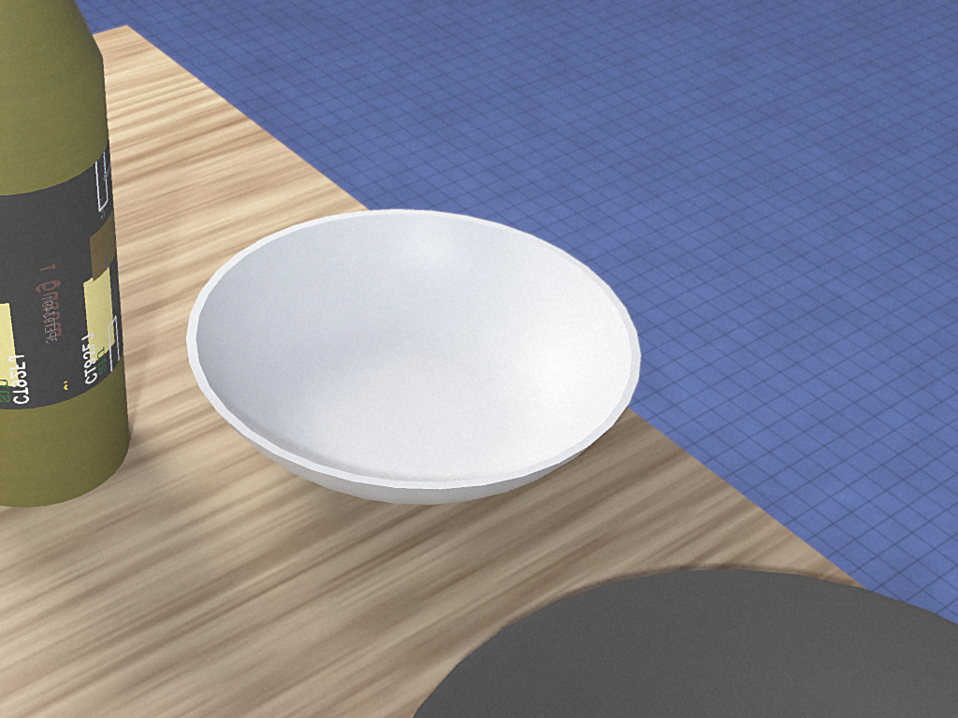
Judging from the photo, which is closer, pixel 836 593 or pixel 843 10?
pixel 836 593

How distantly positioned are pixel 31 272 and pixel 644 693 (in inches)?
8.18

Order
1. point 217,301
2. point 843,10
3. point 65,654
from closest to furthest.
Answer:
point 65,654 < point 217,301 < point 843,10

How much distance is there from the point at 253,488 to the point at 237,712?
0.298ft

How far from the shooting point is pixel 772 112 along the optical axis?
2.384 meters

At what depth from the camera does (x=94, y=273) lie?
0.482 m

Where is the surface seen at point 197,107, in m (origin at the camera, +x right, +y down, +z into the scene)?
(-0.121, -0.108, 0.715)

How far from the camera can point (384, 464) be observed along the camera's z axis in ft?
1.774

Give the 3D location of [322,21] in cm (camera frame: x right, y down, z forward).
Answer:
(-23.5, -50.7, 249.7)

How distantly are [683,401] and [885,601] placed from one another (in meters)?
1.375

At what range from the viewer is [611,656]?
469 millimetres

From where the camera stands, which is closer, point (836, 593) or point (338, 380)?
point (836, 593)

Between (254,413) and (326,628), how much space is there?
85 millimetres

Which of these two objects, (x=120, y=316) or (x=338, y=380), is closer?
(x=120, y=316)

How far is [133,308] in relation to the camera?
1.973 ft

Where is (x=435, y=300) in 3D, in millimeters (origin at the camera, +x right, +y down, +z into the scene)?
(-16, -21, 599)

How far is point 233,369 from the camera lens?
0.548m

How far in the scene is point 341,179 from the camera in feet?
7.082

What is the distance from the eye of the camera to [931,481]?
5.848 feet

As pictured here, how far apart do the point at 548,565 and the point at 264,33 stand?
2.040m

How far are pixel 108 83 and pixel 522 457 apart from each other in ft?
0.966

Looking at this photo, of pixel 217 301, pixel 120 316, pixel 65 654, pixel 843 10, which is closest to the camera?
pixel 65 654

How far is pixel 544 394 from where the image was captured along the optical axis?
56.9 centimetres
